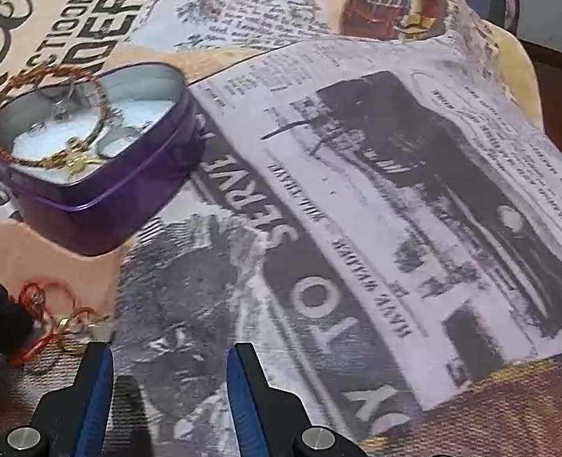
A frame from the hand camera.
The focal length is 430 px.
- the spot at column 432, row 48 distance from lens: 12.1 in
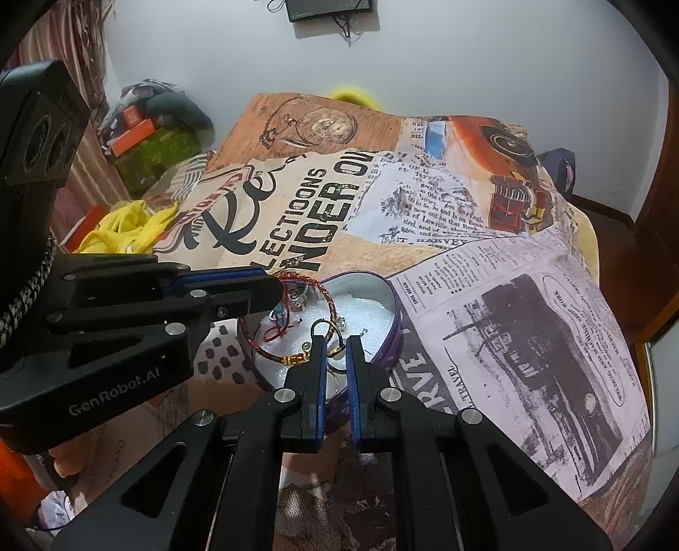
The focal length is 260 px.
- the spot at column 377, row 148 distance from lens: 17.6 in
